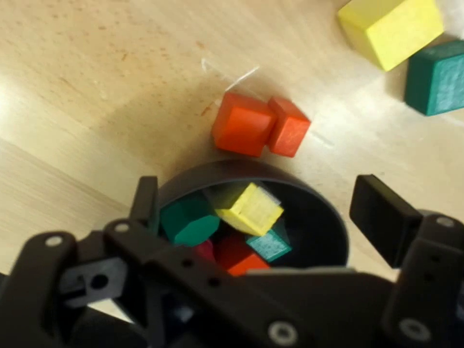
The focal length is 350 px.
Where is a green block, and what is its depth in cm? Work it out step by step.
Position in the image: (445, 77)
Endpoints: (442, 113), (451, 40)
Span in pixels = √((451 − 442)² + (113 − 40)²) = 74 px
Actual span ≈ 5.1 cm
Depth = focal length × actual span / span in pixels = 350 × 5.1 / 74 = 24.1 cm
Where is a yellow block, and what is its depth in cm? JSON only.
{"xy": [392, 31], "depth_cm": 21.0}
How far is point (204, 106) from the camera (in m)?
0.26
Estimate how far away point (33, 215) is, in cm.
29.3
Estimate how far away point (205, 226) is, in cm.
26.0
